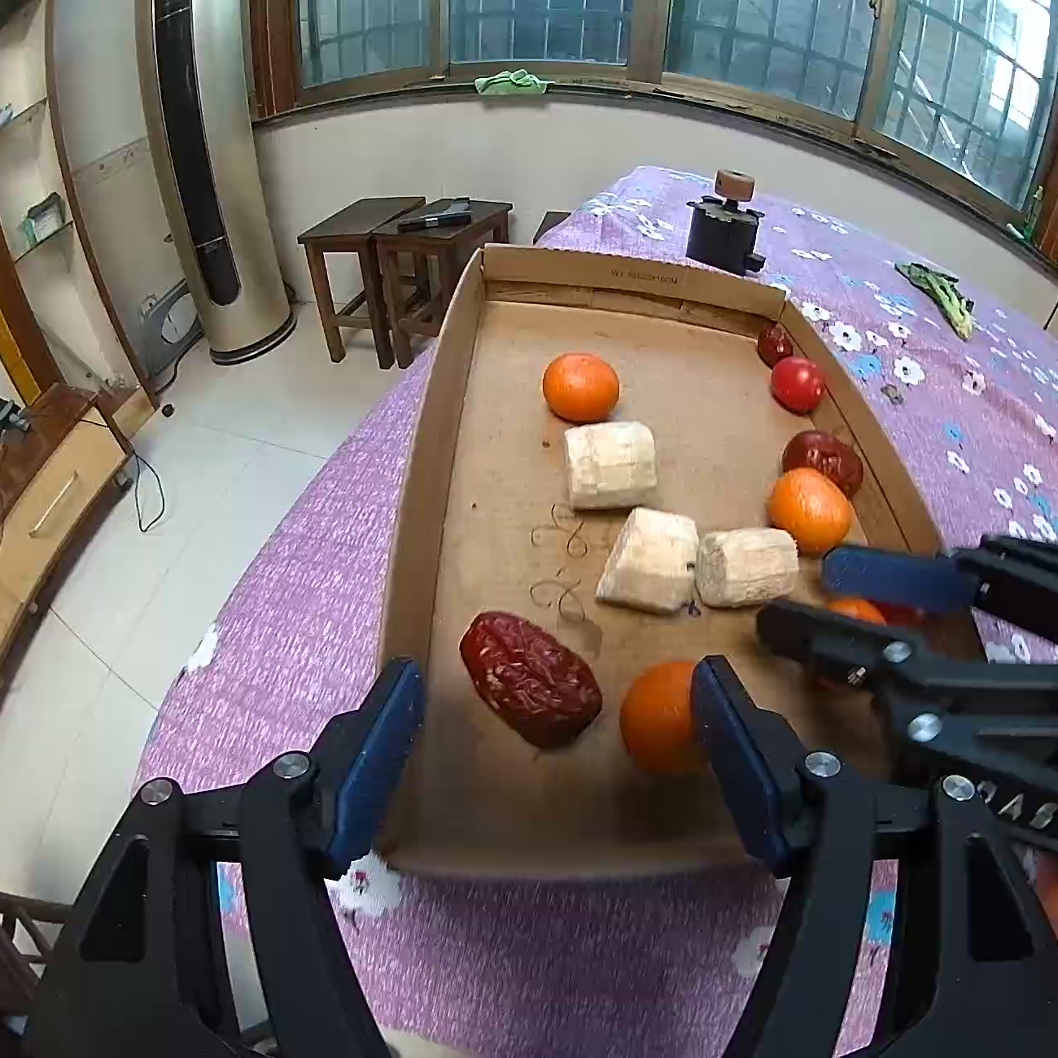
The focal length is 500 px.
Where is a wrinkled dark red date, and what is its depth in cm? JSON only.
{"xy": [529, 677], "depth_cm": 12.9}
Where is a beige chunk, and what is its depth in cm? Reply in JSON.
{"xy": [651, 563], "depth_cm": 14.8}
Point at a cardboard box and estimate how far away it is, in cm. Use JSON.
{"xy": [488, 534], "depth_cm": 18.4}
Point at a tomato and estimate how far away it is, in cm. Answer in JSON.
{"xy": [795, 380], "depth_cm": 24.4}
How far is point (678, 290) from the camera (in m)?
0.28
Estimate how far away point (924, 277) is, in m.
0.45
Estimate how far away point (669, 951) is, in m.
0.10
